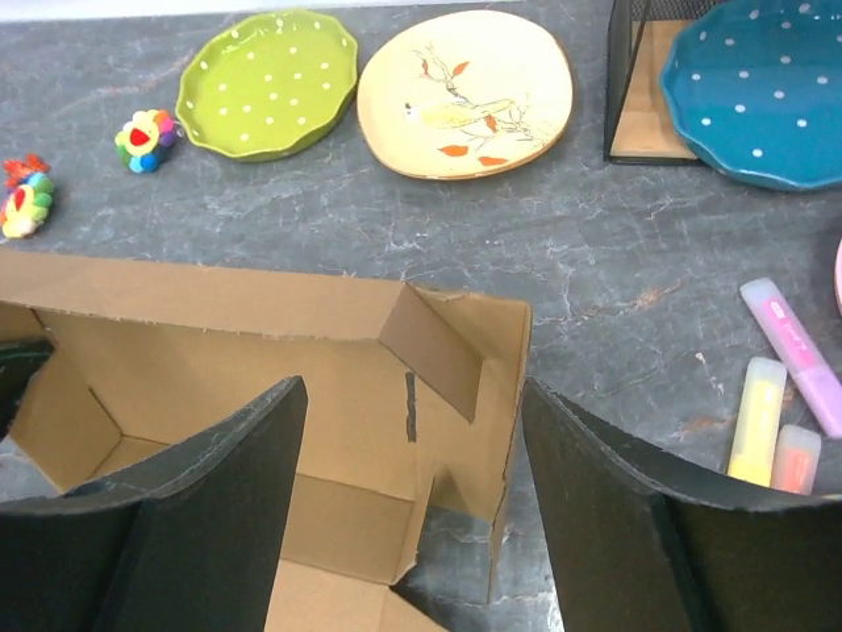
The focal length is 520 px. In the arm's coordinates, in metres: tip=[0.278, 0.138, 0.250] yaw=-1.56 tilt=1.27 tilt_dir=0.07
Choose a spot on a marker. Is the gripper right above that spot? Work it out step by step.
Marker: at (813, 378)
Spot straight below the gripper: (464, 468)
Error right in the picture ≈ 0.234 m
Error up in the picture ≈ 0.054 m
Picture right, in the arm's axes = (cos(yaw), sin(yaw)) = (cos(-1.56), sin(-1.56)) = (0.011, -1.000)
Picture up, in the arm's axes = (-sin(yaw), cos(yaw)) = (1.000, 0.011)
Move = error right × picture right + error up × picture up = 0.234 × (0.011, -1.000) + 0.054 × (1.000, 0.011) = (0.057, -0.233) m
Goal = tip + move = (0.278, 0.138) + (0.057, -0.233) = (0.335, -0.095) m
Length of the move = √(0.057² + (-0.233)²) = 0.240 m
Lined up (within 0.02 m)? 0.240 ≥ 0.02, so no
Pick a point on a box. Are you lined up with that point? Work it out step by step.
Box: at (382, 368)
Spot straight below the gripper: (464, 468)
Error right in the picture ≈ -0.041 m
Error up in the picture ≈ 0.050 m
Picture right, in the arm's axes = (cos(yaw), sin(yaw)) = (cos(-1.56), sin(-1.56)) = (0.011, -1.000)
Picture up, in the arm's axes = (-sin(yaw), cos(yaw)) = (1.000, 0.011)
Move = error right × picture right + error up × picture up = -0.041 × (0.011, -1.000) + 0.050 × (1.000, 0.011) = (0.050, 0.042) m
Goal = tip + move = (0.278, 0.138) + (0.050, 0.042) = (0.328, 0.180) m
Length of the move = √(0.050² + 0.042²) = 0.065 m
Lined up (within 0.02 m)? 0.065 ≥ 0.02, so no
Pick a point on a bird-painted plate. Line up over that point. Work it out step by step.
Bird-painted plate: at (466, 98)
Spot straight below the gripper: (464, 468)
Error right in the picture ≈ 0.013 m
Error up in the picture ≈ 0.339 m
Picture right, in the arm's axes = (cos(yaw), sin(yaw)) = (cos(-1.56), sin(-1.56)) = (0.011, -1.000)
Picture up, in the arm's axes = (-sin(yaw), cos(yaw)) = (1.000, 0.011)
Move = error right × picture right + error up × picture up = 0.013 × (0.011, -1.000) + 0.339 × (1.000, 0.011) = (0.339, -0.009) m
Goal = tip + move = (0.278, 0.138) + (0.339, -0.009) = (0.617, 0.129) m
Length of the move = √(0.339² + (-0.009)²) = 0.339 m
Lined up before the move (within 0.02 m)? 0.339 ≥ 0.02, so no
